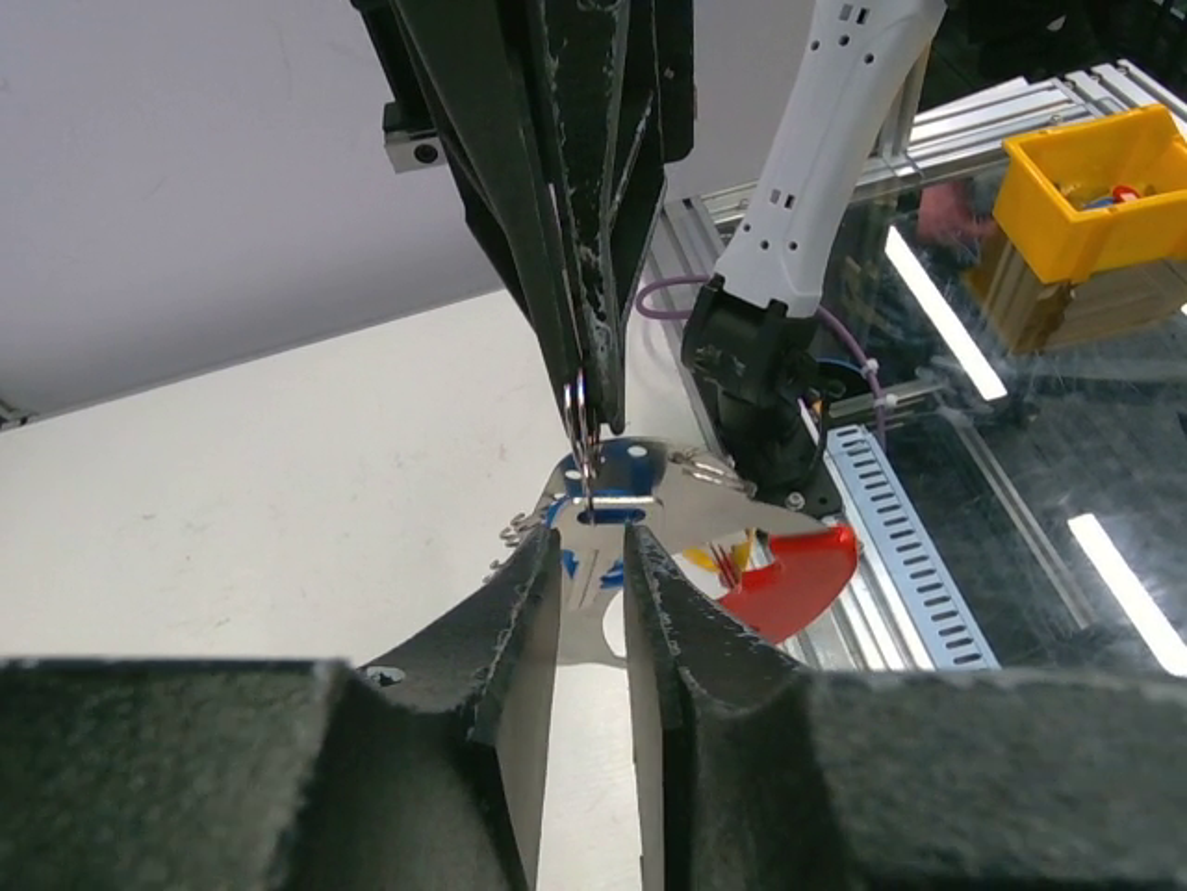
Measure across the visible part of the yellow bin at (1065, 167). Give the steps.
Actual span ≈ 13.1 cm
Edges: (1077, 124), (1111, 267)
Apparent span = √((1111 − 1077)² + (267 − 124)²) = 147 px
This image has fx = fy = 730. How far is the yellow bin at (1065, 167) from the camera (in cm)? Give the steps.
Distance from the camera = focal length × actual span / apparent span = 730 × 13.1 / 147 = 65.1 cm
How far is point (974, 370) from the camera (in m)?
0.596
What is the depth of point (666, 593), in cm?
10.5
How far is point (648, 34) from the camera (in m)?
0.154
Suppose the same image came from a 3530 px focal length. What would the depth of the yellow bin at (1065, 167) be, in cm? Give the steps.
Distance from the camera = focal length × actual span / apparent span = 3530 × 13.1 / 147 = 314.6 cm
